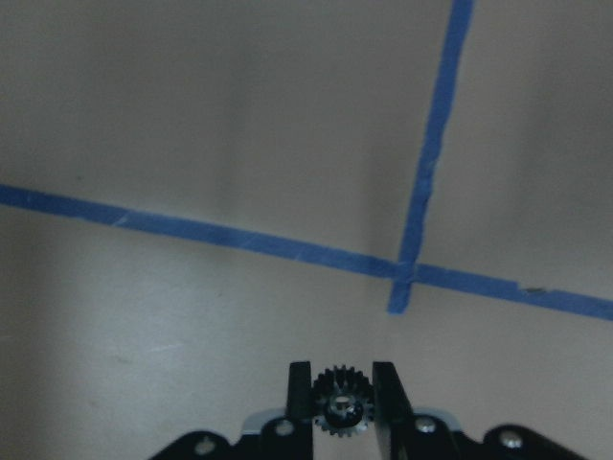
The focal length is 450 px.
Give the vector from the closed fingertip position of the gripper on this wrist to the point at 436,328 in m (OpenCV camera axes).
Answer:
(0.051, -0.010, 0.058)

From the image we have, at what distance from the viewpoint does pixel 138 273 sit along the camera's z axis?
22.0 cm

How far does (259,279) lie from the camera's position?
0.717 feet

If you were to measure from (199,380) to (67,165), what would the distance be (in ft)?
0.409

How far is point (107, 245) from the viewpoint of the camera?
219mm

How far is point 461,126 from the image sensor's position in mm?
207

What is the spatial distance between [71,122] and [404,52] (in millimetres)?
160

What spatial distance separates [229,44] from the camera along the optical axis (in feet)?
0.676

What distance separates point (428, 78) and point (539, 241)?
0.307 ft

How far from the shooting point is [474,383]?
221 millimetres

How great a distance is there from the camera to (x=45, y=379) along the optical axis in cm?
22.9

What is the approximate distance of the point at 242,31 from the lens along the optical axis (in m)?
0.205

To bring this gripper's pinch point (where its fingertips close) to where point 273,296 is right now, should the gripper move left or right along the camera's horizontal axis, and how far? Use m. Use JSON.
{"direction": "left", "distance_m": 0.029}

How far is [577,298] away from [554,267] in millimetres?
19

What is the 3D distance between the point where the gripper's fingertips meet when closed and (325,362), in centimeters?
6.3

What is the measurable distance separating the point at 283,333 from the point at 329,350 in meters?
0.024

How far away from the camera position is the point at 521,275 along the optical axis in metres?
0.214

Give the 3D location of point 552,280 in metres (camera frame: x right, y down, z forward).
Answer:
(0.117, 0.024, 0.214)

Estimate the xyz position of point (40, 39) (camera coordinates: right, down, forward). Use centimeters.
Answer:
(-12.6, -9.0, 20.9)

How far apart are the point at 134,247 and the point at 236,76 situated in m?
0.096

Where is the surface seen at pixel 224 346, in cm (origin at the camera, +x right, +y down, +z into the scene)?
(-4.2, 5.8, 22.3)

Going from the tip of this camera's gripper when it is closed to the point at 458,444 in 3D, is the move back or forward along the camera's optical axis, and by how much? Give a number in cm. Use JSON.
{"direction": "back", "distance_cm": 5.0}
